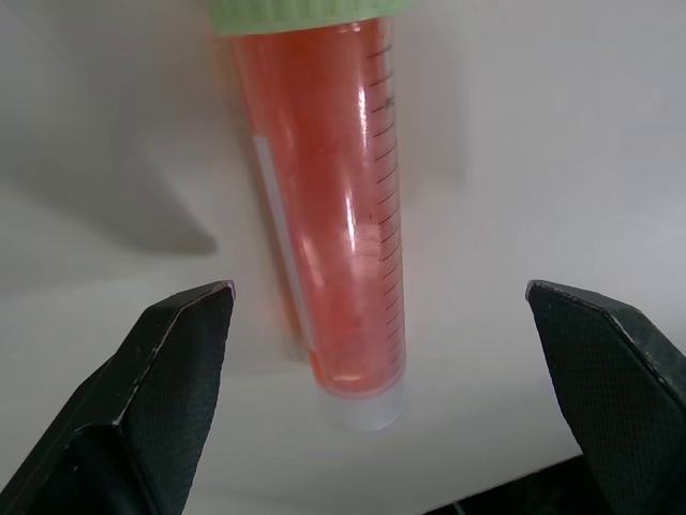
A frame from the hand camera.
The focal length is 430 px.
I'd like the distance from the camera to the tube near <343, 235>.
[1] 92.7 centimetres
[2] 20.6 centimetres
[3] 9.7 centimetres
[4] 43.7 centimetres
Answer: [3] 9.7 centimetres
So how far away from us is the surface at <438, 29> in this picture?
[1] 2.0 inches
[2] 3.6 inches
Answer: [2] 3.6 inches
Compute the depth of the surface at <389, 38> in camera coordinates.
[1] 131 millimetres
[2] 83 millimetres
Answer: [2] 83 millimetres
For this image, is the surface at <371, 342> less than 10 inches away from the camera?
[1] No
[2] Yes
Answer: [2] Yes
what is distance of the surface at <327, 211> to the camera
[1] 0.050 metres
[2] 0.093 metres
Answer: [2] 0.093 metres
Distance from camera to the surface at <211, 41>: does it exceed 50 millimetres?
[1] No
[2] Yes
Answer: [2] Yes
